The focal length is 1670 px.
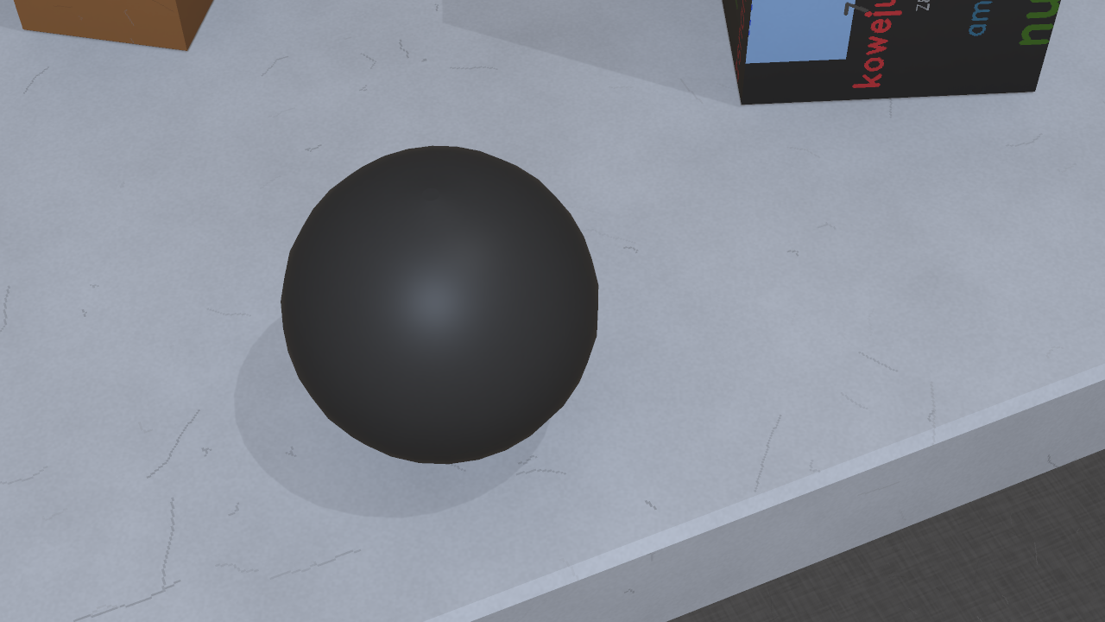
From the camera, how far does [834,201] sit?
0.33 metres

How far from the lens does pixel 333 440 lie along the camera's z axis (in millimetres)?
295

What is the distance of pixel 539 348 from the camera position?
261mm

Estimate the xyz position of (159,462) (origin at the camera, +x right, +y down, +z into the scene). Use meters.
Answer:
(-0.069, 0.026, 0.293)

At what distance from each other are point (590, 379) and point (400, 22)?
0.352 feet

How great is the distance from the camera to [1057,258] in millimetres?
321

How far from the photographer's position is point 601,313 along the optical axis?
12.35 inches

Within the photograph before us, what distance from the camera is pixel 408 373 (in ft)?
0.84

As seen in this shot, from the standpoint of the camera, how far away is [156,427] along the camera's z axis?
0.977 feet

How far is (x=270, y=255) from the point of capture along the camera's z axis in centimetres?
32.4

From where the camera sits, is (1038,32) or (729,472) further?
(1038,32)

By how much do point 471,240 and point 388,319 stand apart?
17mm

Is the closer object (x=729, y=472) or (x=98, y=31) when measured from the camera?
(x=729, y=472)

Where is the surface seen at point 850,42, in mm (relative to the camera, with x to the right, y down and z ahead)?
(60, -54, 337)

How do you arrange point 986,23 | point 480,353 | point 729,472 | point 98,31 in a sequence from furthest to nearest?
point 98,31
point 986,23
point 729,472
point 480,353

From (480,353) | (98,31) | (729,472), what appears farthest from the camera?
(98,31)

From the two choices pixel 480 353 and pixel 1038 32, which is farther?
pixel 1038 32

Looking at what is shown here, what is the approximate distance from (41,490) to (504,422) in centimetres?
8.5

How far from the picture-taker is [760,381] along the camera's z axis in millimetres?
303

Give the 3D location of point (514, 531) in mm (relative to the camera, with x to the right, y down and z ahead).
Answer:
(-6, 37, 283)

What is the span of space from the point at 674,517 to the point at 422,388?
0.05 meters

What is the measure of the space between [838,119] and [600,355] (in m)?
0.08

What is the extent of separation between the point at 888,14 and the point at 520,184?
103 millimetres
